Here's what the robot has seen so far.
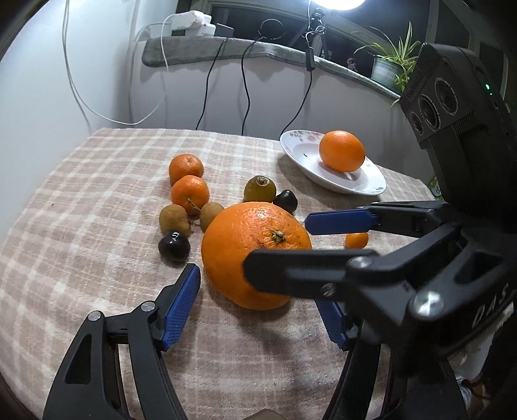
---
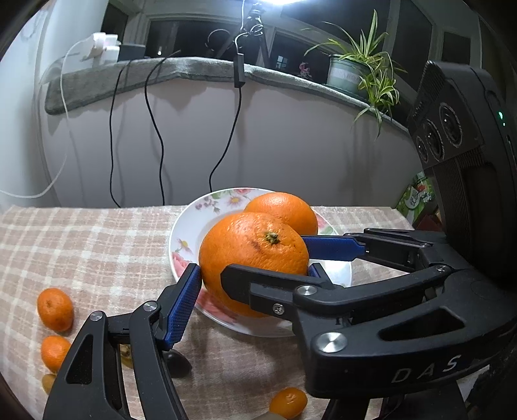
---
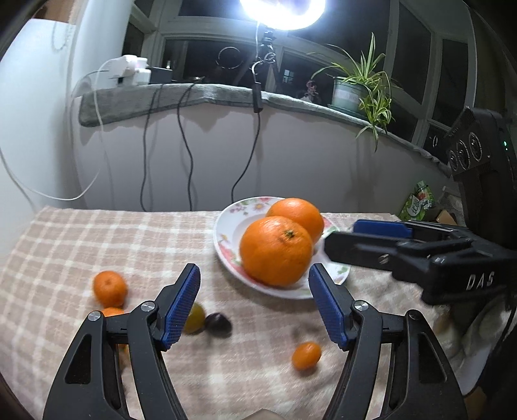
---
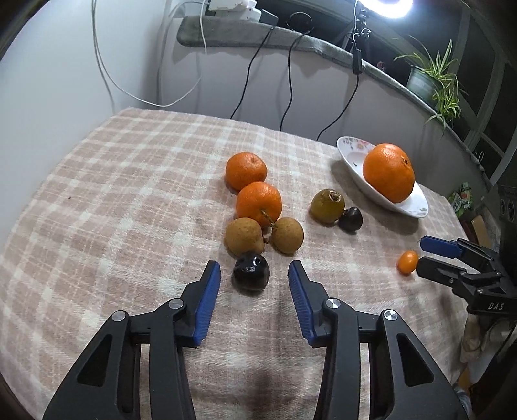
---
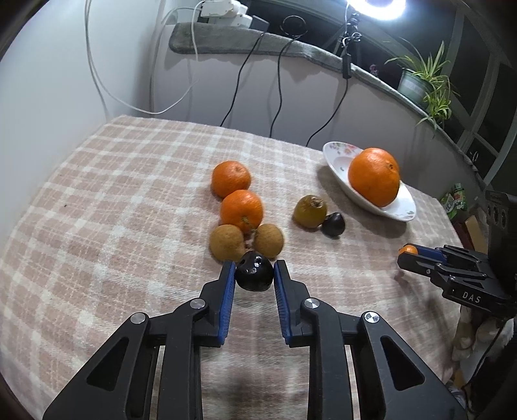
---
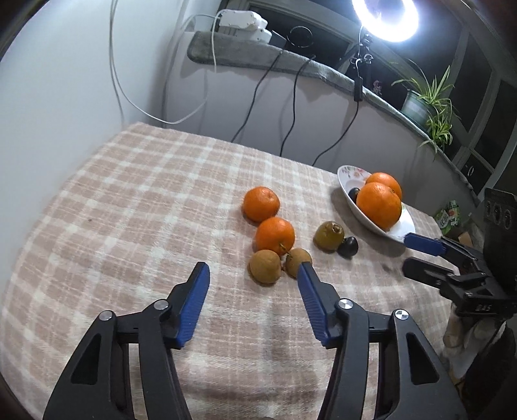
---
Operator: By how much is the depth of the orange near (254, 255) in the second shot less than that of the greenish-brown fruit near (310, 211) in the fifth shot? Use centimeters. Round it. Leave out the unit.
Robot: 8
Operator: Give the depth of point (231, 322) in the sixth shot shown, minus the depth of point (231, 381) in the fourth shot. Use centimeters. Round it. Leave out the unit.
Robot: 5
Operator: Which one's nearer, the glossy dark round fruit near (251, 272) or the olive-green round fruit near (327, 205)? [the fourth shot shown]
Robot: glossy dark round fruit
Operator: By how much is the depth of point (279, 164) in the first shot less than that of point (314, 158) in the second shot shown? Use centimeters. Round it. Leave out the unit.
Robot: 18
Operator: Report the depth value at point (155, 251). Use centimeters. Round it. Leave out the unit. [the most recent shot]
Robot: 15
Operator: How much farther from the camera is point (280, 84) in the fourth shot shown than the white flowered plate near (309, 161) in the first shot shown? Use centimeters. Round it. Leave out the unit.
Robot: 9
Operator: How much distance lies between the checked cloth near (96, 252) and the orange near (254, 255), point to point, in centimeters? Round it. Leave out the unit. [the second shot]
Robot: 18
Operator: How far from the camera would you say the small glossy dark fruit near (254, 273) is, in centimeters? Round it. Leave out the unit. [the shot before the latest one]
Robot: 11
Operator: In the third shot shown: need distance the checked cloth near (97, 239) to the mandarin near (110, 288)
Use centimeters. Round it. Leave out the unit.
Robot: 11
